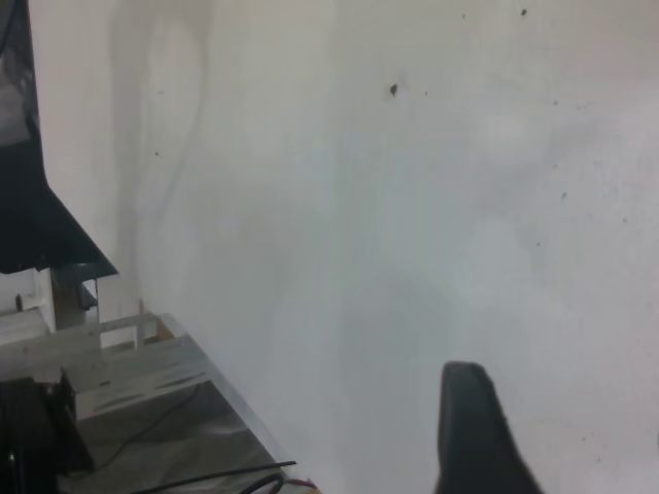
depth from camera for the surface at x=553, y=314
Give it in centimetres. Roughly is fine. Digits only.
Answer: 22
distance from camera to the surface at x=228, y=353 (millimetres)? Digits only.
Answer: 446
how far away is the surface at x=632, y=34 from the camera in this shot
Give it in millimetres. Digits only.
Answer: 179
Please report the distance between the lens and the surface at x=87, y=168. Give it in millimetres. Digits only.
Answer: 666
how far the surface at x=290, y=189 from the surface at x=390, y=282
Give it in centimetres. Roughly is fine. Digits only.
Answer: 9
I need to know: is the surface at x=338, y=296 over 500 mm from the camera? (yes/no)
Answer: No
